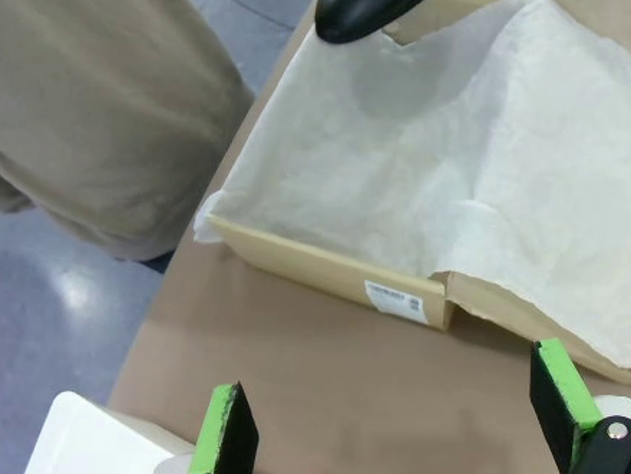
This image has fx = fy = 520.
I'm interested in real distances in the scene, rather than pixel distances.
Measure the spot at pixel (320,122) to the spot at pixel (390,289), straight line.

178 mm

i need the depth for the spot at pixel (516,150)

397 mm

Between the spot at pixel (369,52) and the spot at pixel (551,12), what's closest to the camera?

the spot at pixel (551,12)

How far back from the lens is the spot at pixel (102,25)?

478 mm

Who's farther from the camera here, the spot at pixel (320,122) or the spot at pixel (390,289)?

the spot at pixel (320,122)

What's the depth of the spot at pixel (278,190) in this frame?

469 mm

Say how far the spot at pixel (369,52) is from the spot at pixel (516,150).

185 mm

